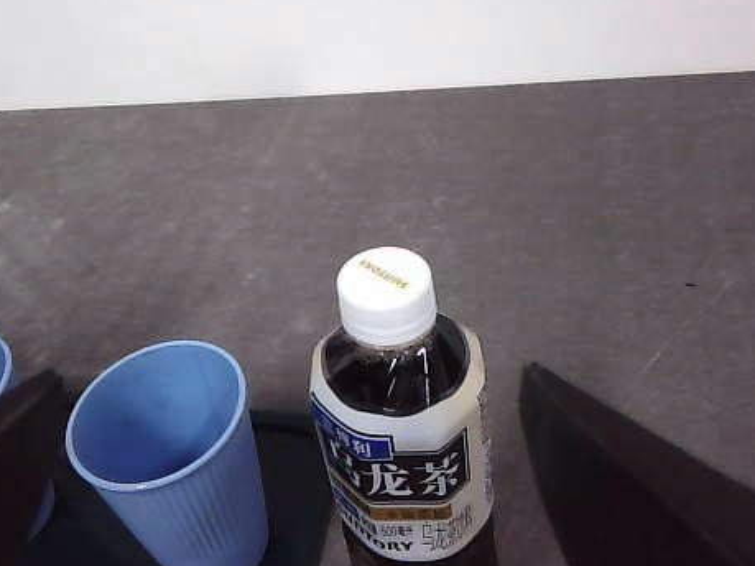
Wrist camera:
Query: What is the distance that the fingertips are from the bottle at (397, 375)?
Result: Around 11.8cm, I'd say.
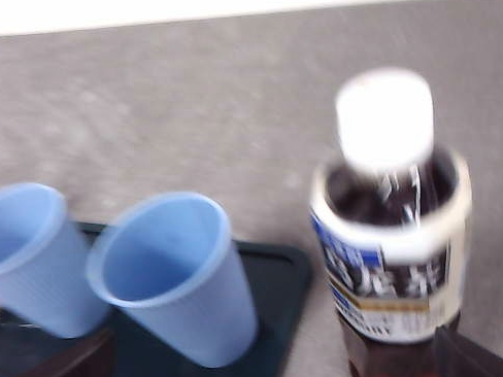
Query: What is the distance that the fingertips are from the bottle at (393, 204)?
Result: Around 6.4cm, I'd say.
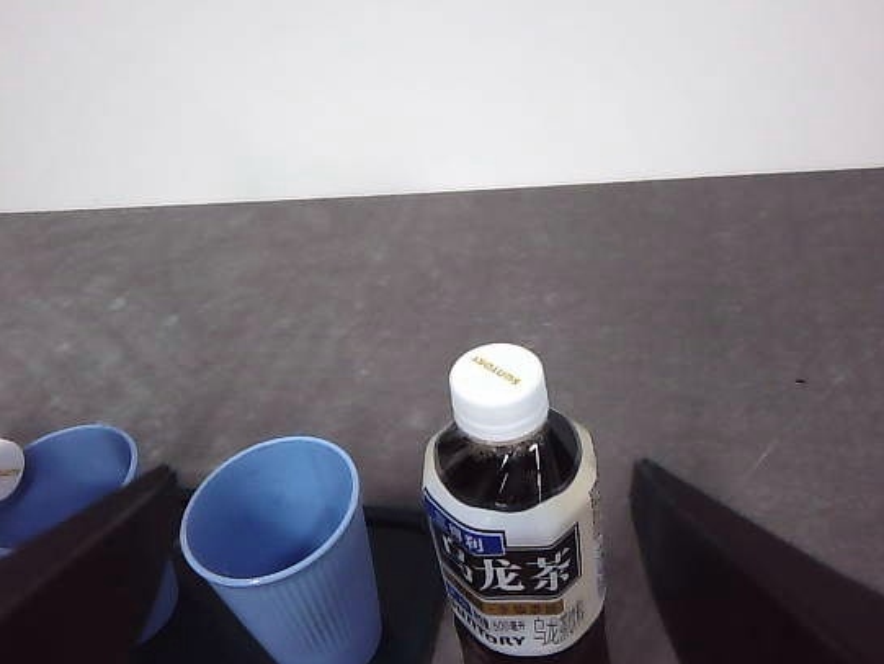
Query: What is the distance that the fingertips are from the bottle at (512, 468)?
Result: Around 11.8cm, I'd say.
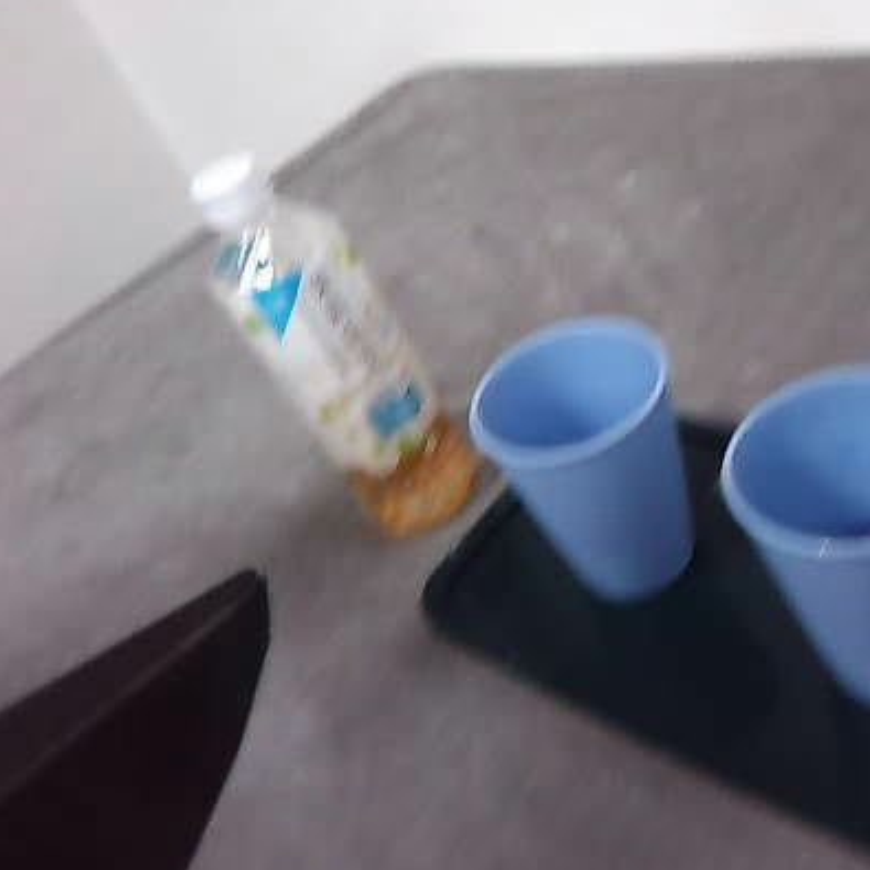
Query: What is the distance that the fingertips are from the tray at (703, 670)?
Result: Around 29.9cm, I'd say.
